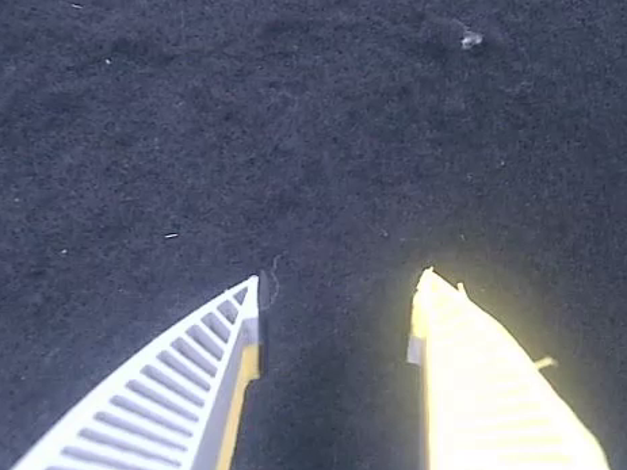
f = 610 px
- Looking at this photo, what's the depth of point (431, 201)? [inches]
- roughly 7 in
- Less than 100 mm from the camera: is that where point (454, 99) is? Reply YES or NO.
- NO
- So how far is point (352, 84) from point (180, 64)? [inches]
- roughly 2 in
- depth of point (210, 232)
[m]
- roughly 0.17 m
